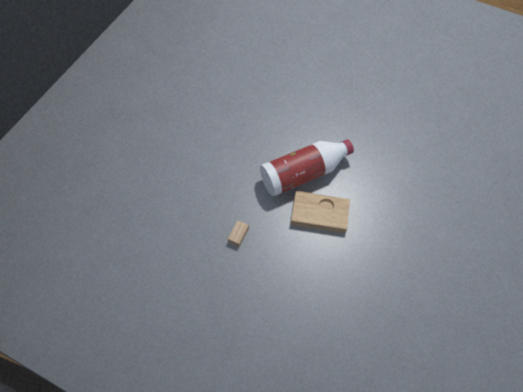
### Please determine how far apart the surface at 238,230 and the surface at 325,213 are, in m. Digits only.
0.163

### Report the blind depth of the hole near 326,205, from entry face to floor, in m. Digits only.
0.007

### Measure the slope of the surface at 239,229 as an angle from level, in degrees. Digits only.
0

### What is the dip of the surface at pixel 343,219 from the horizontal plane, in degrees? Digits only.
0

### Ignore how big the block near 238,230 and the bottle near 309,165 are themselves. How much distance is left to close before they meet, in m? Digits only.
0.074

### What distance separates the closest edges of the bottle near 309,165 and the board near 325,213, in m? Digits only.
0.007

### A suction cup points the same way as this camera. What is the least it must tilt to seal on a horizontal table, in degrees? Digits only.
29

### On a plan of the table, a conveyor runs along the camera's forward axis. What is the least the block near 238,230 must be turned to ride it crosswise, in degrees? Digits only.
65

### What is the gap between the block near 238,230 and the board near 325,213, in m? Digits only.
0.077

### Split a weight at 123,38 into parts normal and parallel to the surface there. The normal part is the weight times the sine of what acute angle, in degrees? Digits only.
90

